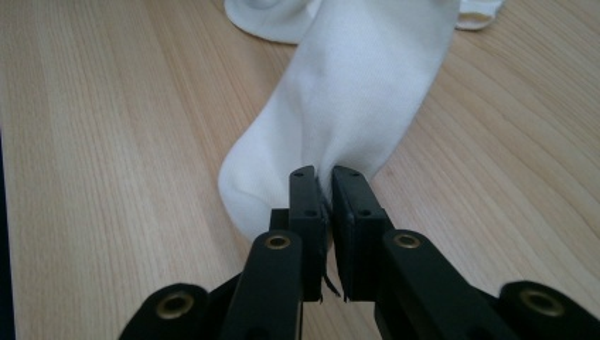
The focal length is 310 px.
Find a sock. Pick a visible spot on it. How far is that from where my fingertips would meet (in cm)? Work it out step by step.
Where the fingertips would meet: pixel (323, 187), depth ≈ 11.2 cm
Sock: pixel (331, 122), depth ≈ 9.7 cm
Ahead = object depth - fingertip depth = 9.7 - 11.2 = -1.5 cm
Right of the fingertips ≈ 0.1 cm
Down from the fingertips ≈ -2.1 cm
Distance = sqrt(ahead^2 + right^2 + down^2) = sqrt((-1.5)^2 + 0.1^2 + (-2.1)^2) = 2.6 cm
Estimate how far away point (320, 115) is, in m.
0.099
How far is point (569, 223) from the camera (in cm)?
13.8
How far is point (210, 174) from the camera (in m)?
0.140
